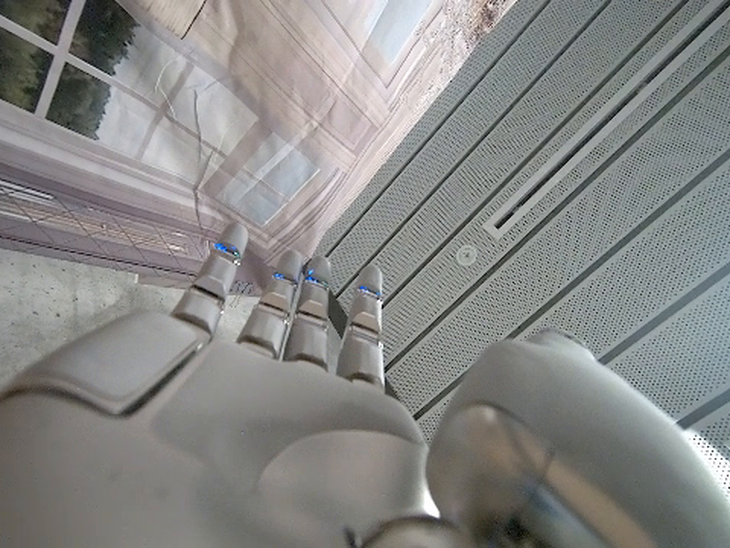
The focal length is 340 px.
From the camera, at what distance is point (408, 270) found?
145.0 cm

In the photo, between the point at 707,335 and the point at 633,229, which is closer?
the point at 707,335

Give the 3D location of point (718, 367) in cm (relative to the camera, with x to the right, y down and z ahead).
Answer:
(89.6, 22.5, 98.1)

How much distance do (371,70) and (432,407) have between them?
1.076m

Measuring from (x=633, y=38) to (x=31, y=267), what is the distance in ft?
5.884

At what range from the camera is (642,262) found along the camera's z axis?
3.613 feet

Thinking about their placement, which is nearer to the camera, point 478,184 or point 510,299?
point 510,299

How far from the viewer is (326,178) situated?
0.642 m

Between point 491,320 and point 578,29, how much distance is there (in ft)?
3.332

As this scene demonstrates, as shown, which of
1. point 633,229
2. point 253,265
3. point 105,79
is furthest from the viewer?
point 633,229

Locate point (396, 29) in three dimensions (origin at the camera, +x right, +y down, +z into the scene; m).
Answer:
(0.043, -0.340, 0.533)

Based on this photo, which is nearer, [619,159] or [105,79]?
[105,79]

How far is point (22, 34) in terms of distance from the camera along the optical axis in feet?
1.105

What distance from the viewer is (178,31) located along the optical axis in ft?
1.324

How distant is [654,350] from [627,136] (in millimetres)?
616

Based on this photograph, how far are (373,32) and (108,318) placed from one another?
692mm

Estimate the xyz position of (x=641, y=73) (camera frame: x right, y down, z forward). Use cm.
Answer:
(86.2, -58.3, 121.1)

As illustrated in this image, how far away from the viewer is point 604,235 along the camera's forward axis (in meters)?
1.156

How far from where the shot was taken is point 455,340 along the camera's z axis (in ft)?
4.249

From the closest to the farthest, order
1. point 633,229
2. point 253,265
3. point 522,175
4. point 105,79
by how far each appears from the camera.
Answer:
1. point 105,79
2. point 253,265
3. point 633,229
4. point 522,175

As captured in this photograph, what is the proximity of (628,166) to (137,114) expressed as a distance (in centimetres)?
134.1

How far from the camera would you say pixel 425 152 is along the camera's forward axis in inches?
60.38

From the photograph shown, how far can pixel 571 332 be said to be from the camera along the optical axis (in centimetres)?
114.2
